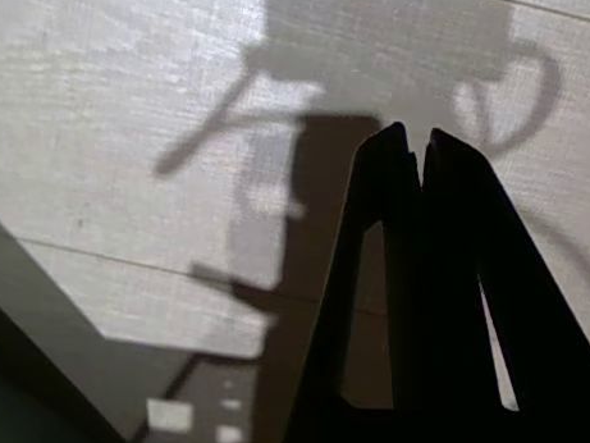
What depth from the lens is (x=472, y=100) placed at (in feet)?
1.472

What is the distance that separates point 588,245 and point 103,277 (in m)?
0.286

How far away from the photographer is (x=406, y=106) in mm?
451

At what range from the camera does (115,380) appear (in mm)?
522

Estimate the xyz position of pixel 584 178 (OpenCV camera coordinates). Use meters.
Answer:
(0.166, -0.025, 0.460)

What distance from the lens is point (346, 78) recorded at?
1.468 feet

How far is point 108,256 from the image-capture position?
493 mm

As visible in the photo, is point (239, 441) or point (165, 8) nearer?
point (165, 8)

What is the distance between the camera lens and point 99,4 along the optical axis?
44.2 cm

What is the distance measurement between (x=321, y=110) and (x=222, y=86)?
5.6 centimetres

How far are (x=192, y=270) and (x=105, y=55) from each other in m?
0.133

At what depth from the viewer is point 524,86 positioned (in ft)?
1.457

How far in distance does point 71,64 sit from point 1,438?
0.200 metres

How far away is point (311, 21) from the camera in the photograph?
0.439m

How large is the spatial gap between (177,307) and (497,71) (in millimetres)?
232

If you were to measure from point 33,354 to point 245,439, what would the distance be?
0.140m

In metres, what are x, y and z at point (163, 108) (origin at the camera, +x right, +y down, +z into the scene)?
(-0.072, -0.063, 0.460)

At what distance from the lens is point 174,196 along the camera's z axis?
18.81 inches

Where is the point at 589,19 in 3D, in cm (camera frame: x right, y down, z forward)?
(15.9, -10.9, 43.0)
